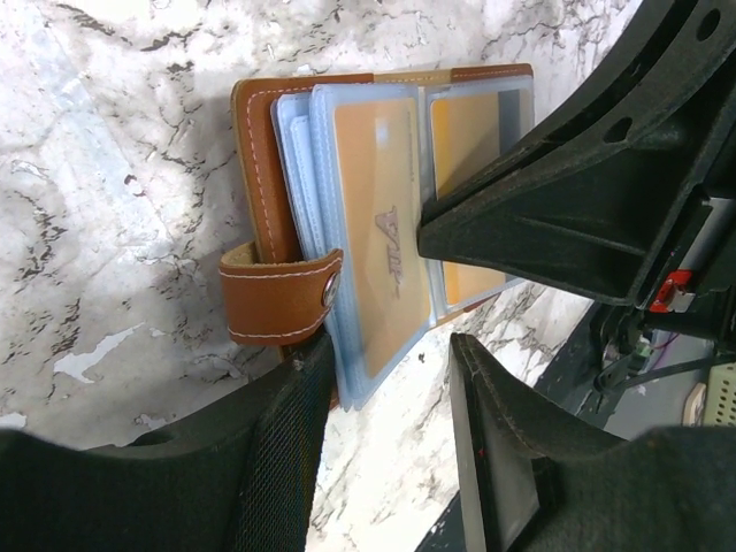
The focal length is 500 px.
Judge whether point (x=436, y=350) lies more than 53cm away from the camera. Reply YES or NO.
NO

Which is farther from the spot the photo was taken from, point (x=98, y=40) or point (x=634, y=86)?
point (x=634, y=86)

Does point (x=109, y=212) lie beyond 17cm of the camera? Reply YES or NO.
NO

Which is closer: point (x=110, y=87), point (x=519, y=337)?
point (x=110, y=87)

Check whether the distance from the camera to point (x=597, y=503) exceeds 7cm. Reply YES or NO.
NO

